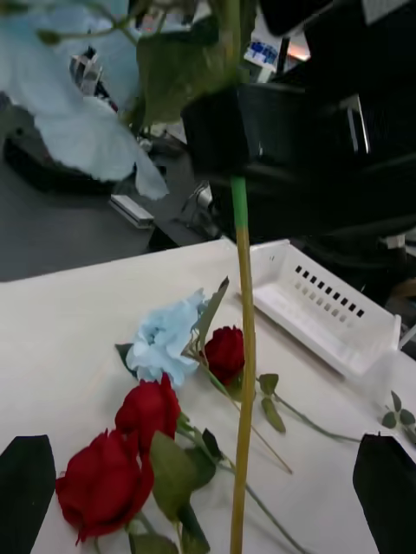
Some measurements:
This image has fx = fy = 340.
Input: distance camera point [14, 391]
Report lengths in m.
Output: Roughly 0.368 metres from the viewpoint.
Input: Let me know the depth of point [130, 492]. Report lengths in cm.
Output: About 28.0 centimetres from the camera.
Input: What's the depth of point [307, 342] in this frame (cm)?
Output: 73.0 centimetres from the camera.
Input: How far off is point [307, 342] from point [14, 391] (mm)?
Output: The distance is about 560 millimetres.
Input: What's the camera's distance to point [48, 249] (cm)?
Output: 199.8 centimetres from the camera.
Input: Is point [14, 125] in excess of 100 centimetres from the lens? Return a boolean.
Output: true
